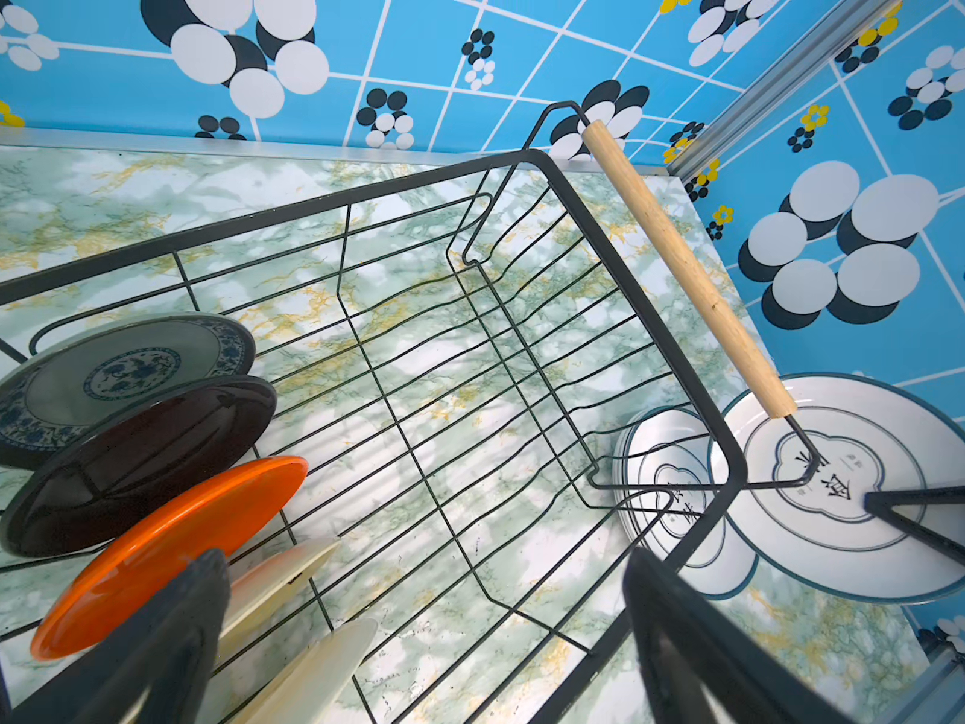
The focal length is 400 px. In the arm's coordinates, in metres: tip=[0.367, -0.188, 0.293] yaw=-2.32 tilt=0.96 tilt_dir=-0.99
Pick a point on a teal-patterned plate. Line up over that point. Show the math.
Teal-patterned plate: at (113, 382)
Spot straight below the gripper: (310, 555)
Error right in the picture ~ -0.142 m
Error up in the picture ~ 0.095 m
Picture right, in the arm's axes = (cos(yaw), sin(yaw)) = (cos(-2.32), sin(-2.32)) = (-0.681, -0.732)
Picture up, in the arm's axes = (-sin(yaw), cos(yaw)) = (0.732, -0.681)
Move = error right * picture right + error up * picture up = -0.142 * (-0.681, -0.732) + 0.095 * (0.732, -0.681) = (0.166, 0.039) m
Target = tip + move = (0.367, -0.188) + (0.166, 0.039) = (0.533, -0.149) m
Distance to move = sqrt(0.166**2 + 0.039**2) = 0.171 m
Lined up to begin with (within 0.02 m)? 0.171 >= 0.02, so no
